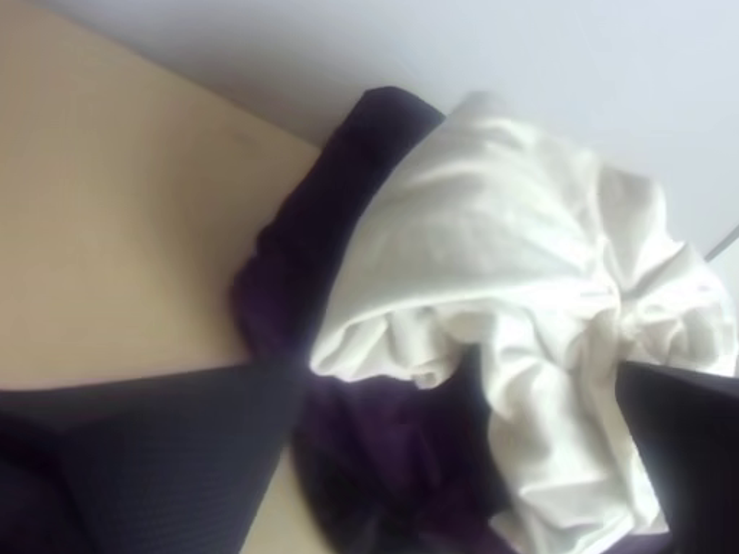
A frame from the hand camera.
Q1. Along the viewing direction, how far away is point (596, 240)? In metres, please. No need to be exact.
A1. 0.21 metres

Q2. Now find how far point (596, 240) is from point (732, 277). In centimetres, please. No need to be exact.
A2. 63 centimetres

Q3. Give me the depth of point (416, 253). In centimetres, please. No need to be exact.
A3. 19 centimetres

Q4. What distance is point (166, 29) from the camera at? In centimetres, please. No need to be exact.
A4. 51 centimetres

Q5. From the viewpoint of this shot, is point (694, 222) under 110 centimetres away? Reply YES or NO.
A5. YES

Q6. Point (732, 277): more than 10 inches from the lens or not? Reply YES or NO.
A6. YES

